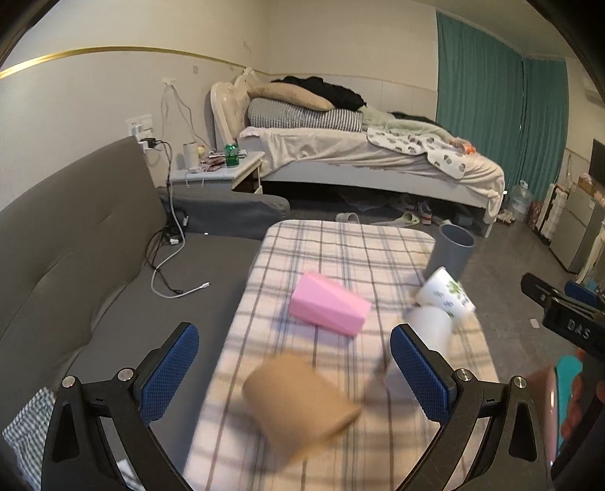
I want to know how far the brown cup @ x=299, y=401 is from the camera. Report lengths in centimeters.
15.4 cm
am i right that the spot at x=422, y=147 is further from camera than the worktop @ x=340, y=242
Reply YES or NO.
YES
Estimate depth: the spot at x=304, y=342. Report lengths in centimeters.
28.9 cm
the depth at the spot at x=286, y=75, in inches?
90.2 in
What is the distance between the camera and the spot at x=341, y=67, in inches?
85.4 in
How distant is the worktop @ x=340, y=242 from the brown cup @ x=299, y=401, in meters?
0.363 m
